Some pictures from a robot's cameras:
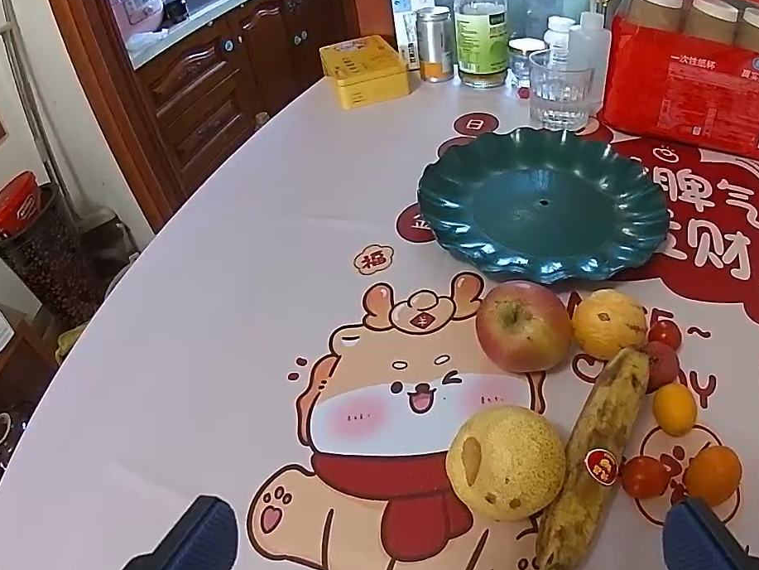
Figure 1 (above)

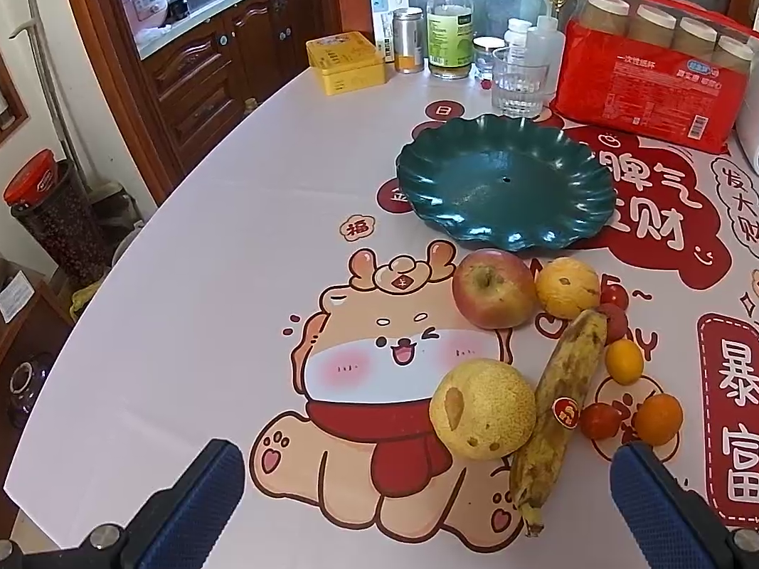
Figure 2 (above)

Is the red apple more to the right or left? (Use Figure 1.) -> Right.
